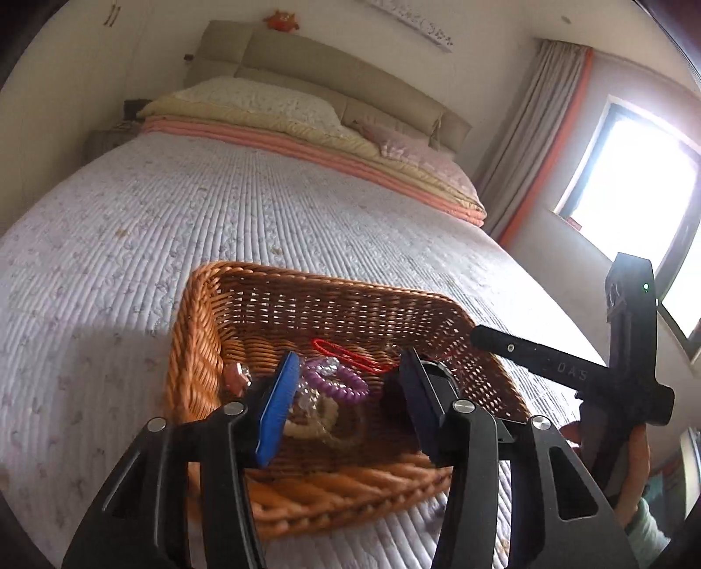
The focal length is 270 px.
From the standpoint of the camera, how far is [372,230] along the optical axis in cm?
58.1

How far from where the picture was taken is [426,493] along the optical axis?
0.382 ft

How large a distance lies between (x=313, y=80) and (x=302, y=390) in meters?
1.586

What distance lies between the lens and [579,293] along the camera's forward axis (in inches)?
50.65

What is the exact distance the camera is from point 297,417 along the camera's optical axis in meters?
0.159

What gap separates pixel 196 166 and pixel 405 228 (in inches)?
21.94

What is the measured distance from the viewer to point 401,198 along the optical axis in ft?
3.526

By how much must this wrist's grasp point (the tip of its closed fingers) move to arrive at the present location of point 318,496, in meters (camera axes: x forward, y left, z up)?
(-0.030, 0.015, -0.065)

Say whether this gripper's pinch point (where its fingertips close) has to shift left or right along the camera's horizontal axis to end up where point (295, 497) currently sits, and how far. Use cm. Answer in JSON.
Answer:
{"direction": "left", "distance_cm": 2.6}

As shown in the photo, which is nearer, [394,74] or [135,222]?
[135,222]

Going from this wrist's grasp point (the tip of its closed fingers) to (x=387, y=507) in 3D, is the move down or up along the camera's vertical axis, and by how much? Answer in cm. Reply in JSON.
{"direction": "down", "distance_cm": 7.6}

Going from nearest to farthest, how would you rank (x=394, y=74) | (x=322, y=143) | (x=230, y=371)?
(x=230, y=371), (x=322, y=143), (x=394, y=74)

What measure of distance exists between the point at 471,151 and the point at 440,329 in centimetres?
217.3

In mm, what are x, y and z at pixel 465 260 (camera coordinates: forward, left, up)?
(733, -333, 86)

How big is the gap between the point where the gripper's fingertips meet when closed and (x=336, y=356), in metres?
0.099

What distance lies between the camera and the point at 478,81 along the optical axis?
1.458m

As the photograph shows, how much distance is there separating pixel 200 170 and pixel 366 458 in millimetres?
616

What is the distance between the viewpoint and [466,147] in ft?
6.029

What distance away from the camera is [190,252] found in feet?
0.924

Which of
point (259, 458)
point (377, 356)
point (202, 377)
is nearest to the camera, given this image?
point (259, 458)

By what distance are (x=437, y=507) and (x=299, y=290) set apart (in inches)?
8.76

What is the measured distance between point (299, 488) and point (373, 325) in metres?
0.182

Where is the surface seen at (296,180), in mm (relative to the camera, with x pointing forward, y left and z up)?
(675, 146, 294)

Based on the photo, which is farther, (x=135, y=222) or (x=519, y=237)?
(x=519, y=237)

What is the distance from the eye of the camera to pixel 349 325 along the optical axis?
0.849ft

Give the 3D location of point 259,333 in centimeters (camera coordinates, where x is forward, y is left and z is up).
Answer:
(22.3, 7.9, -3.8)

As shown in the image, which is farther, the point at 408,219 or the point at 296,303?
the point at 408,219
